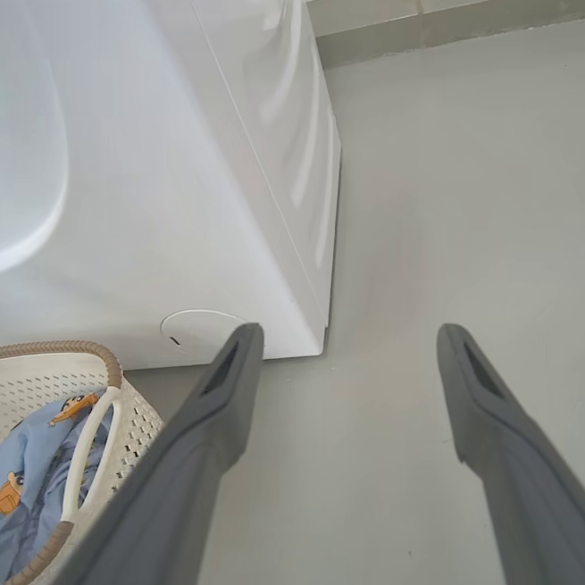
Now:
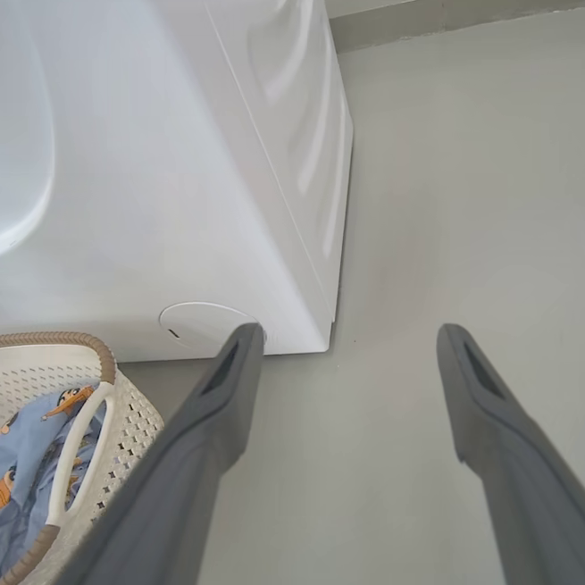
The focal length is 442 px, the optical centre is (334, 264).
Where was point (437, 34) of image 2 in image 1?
[420, 50]
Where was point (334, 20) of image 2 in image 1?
[320, 38]
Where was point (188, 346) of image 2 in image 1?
[189, 353]
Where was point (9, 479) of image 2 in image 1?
[17, 483]
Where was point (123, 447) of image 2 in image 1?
[129, 449]
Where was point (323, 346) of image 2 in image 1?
[318, 350]
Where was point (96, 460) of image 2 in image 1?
[104, 462]
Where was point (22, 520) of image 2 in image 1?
[31, 523]
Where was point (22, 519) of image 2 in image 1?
[31, 522]
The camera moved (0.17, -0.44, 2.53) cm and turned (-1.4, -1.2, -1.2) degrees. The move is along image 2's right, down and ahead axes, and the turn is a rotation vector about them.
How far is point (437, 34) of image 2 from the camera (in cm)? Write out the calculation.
Match in image 1: (420, 50)
Lens distortion: small
Without the rotation = (420, 50) rotated by (1.4, 1.2, 1.2) degrees = (435, 38)
Parallax in y = 38 - 34 = 4 px, too small to triangulate
Depth by eye ≈ 90.1 cm
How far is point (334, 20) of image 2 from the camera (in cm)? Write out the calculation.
Match in image 1: (320, 38)
Lens distortion: small
Without the rotation = (320, 38) rotated by (1.4, 1.2, 1.2) degrees = (334, 24)
Parallax in y = 24 - 20 = 4 px, too small to triangulate
Depth by eye ≈ 90.8 cm
